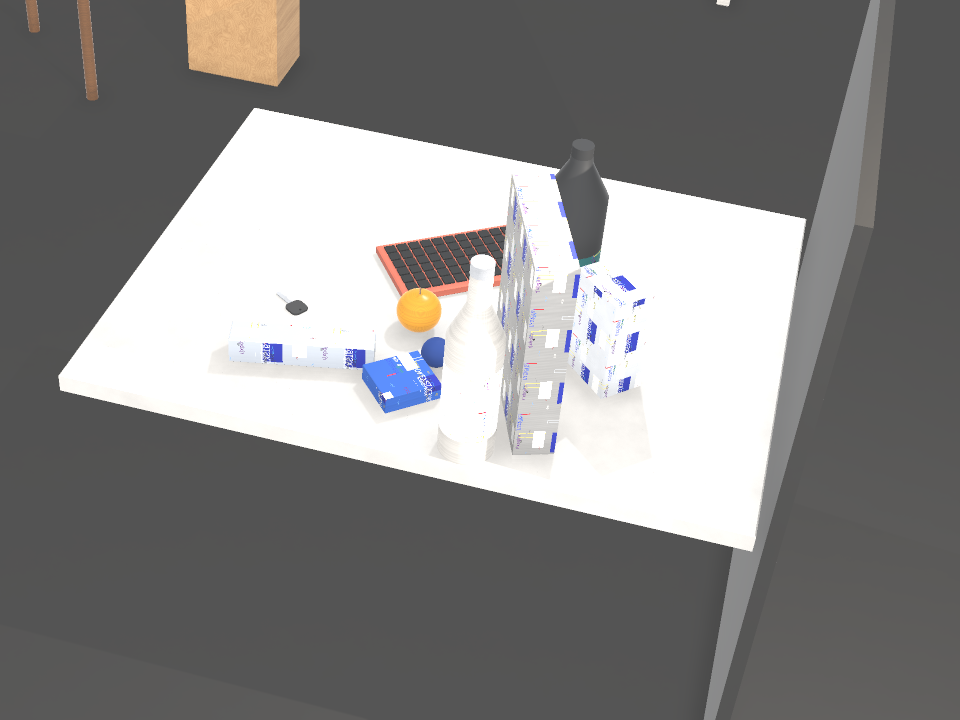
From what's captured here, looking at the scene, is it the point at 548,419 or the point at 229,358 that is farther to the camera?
the point at 229,358

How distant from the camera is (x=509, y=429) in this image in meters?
2.05

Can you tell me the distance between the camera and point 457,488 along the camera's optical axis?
285.7 cm

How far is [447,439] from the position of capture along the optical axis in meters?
1.99

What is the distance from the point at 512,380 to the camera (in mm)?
2017

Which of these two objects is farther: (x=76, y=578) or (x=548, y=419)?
(x=76, y=578)

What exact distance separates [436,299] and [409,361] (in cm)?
11.8

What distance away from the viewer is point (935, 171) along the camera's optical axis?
3.83m

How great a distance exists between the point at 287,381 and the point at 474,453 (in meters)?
0.29

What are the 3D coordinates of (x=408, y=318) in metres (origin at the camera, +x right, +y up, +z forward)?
(-0.101, 0.058, 2.177)

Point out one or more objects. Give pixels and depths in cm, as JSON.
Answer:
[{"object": "bottle", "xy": [472, 373], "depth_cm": 190.9}]

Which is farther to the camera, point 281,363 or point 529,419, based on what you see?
point 281,363

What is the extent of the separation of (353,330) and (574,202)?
1.166ft

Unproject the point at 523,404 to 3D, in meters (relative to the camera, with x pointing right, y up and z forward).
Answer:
(0.056, -0.057, 1.974)

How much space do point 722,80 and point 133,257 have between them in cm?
167.8

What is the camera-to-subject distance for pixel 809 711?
8.283ft

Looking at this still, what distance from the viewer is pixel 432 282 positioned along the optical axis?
2.28 m

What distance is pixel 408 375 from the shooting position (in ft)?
6.88
